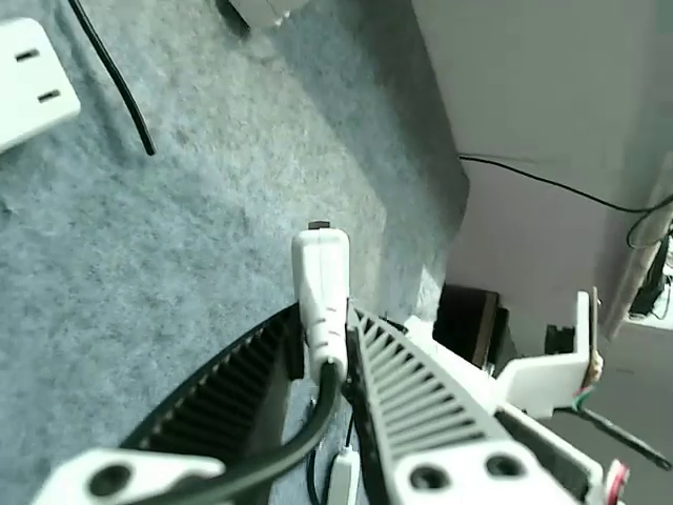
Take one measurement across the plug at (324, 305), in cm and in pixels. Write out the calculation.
Physical size ≈ 1.2 cm
Opposite edges: (299, 305), (347, 305)
Size in pixels = 347 - 299 = 48 px
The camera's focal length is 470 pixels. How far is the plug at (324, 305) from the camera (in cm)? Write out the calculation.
Depth = focal length × physical size / size in pixels = 470 × 1.2 / 48 = 11.8 cm
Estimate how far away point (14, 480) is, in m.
0.177
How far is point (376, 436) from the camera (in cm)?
8.3
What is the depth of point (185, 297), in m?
0.246
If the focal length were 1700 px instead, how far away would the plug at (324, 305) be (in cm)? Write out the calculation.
Depth = focal length × physical size / size in pixels = 1700 × 1.2 / 48 = 42.5 cm
